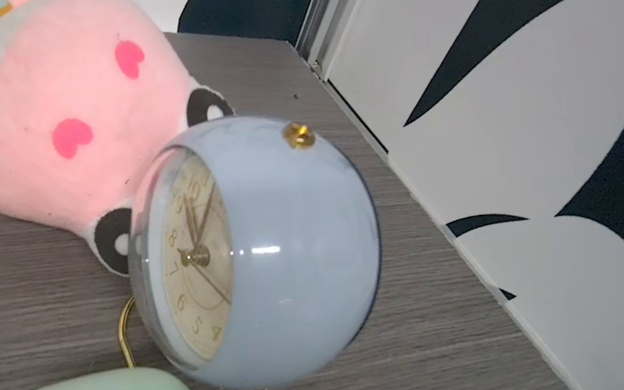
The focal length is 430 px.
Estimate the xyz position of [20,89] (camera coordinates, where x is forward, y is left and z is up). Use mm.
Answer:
(146, 108, 39)

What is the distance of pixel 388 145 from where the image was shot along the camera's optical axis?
45.8 cm

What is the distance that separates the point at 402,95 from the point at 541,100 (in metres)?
0.115

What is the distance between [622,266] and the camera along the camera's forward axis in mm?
323

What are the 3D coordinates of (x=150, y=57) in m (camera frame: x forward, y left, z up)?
(0.171, 0.065, 0.052)

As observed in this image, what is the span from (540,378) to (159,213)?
22.2cm

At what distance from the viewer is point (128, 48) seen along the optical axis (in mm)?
165

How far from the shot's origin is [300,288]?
0.119m

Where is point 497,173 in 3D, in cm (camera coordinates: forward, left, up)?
(38.5, -13.0, 1.1)

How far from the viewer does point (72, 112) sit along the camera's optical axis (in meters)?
0.153

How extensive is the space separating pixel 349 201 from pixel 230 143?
3.8 centimetres

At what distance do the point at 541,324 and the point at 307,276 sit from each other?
0.284m

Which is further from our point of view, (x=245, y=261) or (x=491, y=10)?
(x=491, y=10)

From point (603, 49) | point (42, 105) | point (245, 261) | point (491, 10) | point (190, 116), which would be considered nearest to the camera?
point (245, 261)

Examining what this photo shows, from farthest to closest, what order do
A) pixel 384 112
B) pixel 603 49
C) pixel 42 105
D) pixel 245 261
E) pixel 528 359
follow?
pixel 384 112, pixel 603 49, pixel 528 359, pixel 42 105, pixel 245 261

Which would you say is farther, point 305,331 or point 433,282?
point 433,282

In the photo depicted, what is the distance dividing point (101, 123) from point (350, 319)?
0.372 feet

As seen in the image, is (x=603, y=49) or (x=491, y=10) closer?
(x=603, y=49)

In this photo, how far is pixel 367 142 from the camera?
0.405 metres

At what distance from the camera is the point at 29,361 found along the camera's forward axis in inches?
5.50

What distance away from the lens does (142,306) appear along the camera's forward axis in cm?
13.4

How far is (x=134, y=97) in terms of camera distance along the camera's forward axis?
0.163 metres
